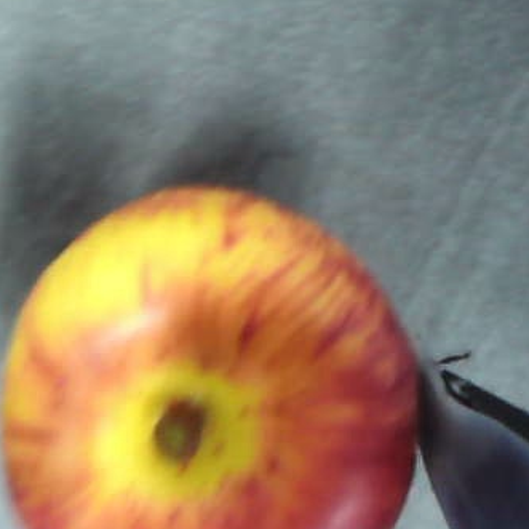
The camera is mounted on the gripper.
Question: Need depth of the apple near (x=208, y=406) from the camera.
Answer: About 4.3 inches.

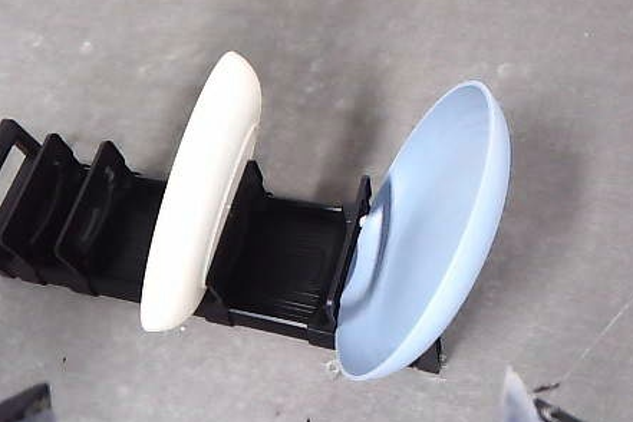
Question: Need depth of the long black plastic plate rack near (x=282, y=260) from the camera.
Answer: About 20.7 inches.

